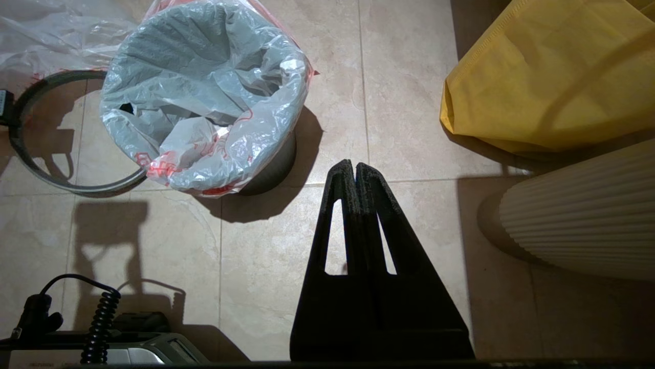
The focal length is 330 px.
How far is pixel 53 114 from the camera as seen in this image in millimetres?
701

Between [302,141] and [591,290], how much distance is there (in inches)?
25.74

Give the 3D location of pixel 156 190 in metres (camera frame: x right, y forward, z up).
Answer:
(-0.353, 0.674, -0.017)

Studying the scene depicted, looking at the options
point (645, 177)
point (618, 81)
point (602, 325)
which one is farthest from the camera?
point (602, 325)

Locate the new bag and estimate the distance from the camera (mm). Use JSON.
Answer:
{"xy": [204, 102], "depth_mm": 549}

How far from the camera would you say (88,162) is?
68.4cm

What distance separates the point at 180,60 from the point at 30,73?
396 mm

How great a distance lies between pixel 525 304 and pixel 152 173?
695 millimetres

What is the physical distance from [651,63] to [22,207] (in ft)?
3.444

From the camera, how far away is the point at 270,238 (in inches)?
25.82

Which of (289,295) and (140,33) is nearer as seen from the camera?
(140,33)

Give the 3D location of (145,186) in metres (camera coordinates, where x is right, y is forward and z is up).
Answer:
(-0.378, 0.676, -0.008)

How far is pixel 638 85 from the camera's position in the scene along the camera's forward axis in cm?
37.2

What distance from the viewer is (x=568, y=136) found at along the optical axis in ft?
1.669

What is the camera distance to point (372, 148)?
0.687 metres

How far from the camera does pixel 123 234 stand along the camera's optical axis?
659 mm

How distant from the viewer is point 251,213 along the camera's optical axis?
665 mm

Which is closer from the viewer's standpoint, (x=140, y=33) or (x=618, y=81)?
(x=618, y=81)
